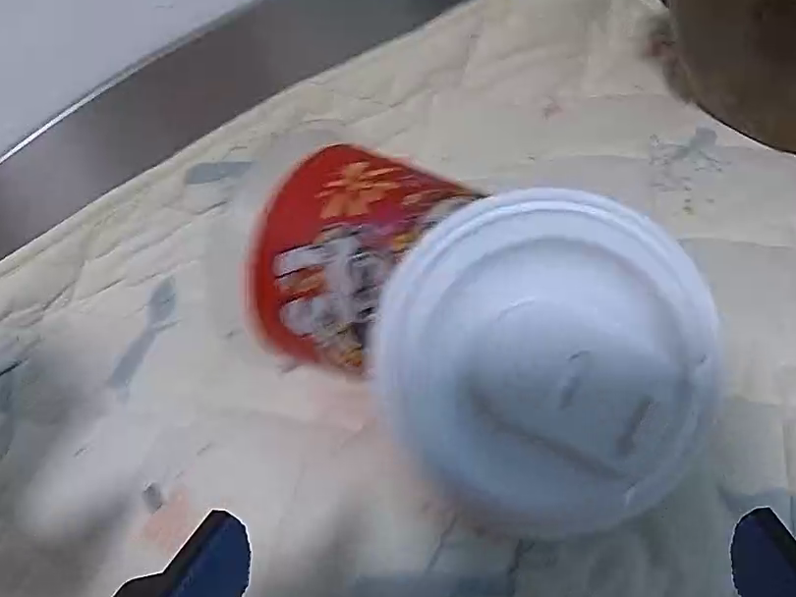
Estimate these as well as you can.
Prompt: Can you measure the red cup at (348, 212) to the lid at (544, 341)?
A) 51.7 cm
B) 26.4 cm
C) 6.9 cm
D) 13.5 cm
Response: C

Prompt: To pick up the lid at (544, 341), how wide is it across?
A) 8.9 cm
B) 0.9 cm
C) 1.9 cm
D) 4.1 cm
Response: A

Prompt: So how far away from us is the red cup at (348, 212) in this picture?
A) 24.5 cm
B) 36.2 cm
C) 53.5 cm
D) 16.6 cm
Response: D

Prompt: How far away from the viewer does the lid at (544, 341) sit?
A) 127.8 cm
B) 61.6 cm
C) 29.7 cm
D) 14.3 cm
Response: D

